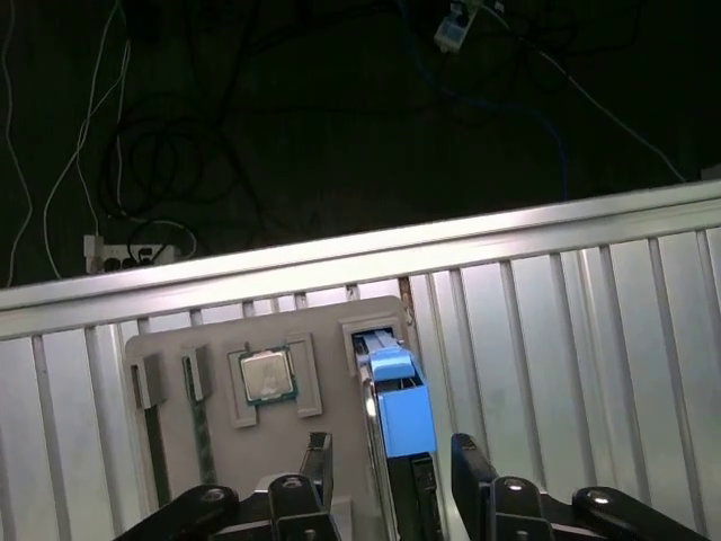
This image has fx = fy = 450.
Say the depth of the grey tray at pixel (270, 446). I need it in cm. Number only. 32.5
Looking at this photo, what's the depth of the disk at pixel (402, 417) in cm? Number only. 17.8
Need depth of pixel (229, 191) from the camera. I need it in cm. Number only. 116.9
For pixel (377, 245) and pixel (563, 170), which is farther from the camera? pixel (563, 170)
What depth does the camera see pixel (105, 432) at in cm? Number only. 33.0
